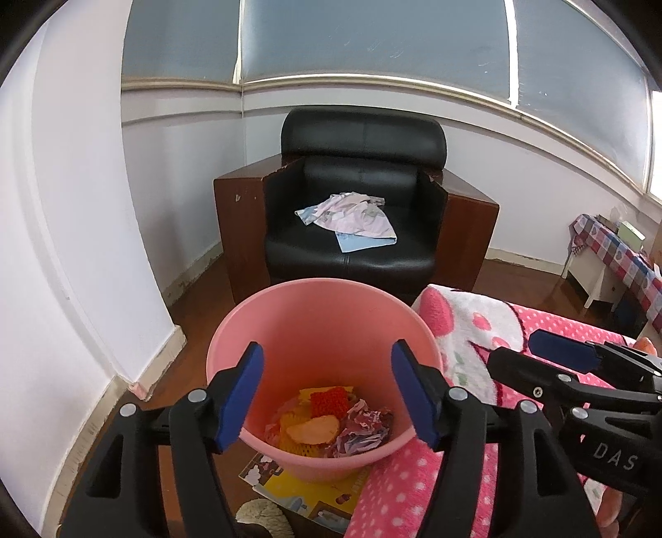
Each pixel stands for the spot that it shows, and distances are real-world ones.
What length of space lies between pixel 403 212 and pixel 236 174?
2.283ft

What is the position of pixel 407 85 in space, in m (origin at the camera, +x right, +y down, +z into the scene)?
(0.397, -0.994, 0.970)

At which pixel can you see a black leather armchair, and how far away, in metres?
(360, 199), 0.961 metres

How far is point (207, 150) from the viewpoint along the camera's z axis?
3.520ft

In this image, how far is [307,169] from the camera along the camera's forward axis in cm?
111.1

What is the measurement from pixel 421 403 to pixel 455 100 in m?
1.470

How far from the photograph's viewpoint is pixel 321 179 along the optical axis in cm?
111.5

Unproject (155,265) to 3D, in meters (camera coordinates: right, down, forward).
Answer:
(-0.760, -0.066, 0.929)

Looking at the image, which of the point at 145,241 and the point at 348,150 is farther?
the point at 348,150

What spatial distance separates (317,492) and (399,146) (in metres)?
1.277

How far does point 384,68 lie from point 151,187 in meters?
1.264

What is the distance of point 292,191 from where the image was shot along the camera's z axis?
0.974m

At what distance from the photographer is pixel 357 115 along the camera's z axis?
1.056 m

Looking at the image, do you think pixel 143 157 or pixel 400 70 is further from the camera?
pixel 400 70

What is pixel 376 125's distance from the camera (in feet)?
3.426

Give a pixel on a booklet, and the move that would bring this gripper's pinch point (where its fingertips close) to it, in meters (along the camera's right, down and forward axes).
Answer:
(306, 493), offset (-0.033, 0.281, 0.152)

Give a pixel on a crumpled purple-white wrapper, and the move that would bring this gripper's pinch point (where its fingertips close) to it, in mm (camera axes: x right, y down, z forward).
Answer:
(362,426), offset (42, 147, 150)

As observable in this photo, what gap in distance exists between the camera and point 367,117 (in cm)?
105.0

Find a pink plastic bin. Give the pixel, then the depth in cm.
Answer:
(290, 331), 32.5 cm

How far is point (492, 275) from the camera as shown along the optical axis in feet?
4.347

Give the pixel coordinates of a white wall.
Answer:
(75, 207)

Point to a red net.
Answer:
[329,402]

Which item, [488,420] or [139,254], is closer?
[488,420]
